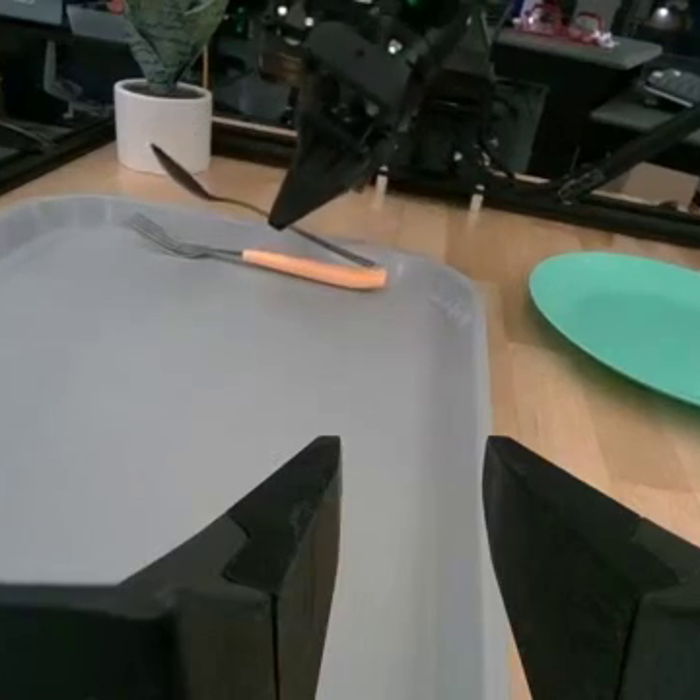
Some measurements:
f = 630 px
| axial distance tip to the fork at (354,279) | 15.2 in. |
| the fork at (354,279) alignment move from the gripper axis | Left 0.4 in / down 2.2 in. |
